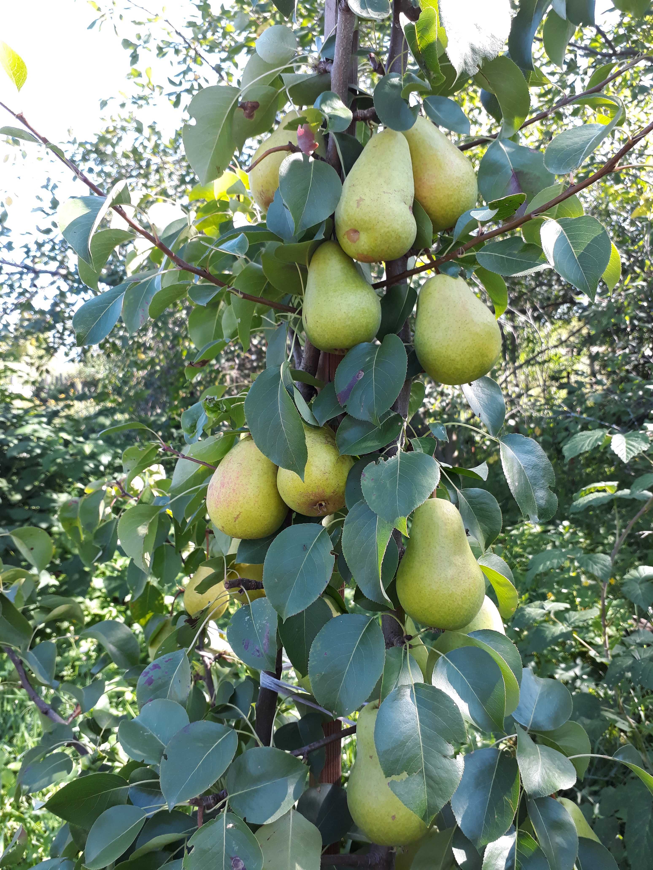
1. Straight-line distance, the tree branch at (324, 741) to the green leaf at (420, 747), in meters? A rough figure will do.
around 0.16 m
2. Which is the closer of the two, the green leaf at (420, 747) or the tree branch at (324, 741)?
the green leaf
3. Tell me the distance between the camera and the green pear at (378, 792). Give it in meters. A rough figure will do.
around 0.56 m
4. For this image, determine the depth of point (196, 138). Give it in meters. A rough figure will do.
around 0.63 m
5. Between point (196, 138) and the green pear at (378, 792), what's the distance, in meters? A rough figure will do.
around 0.50 m
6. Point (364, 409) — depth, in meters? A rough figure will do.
around 0.53 m
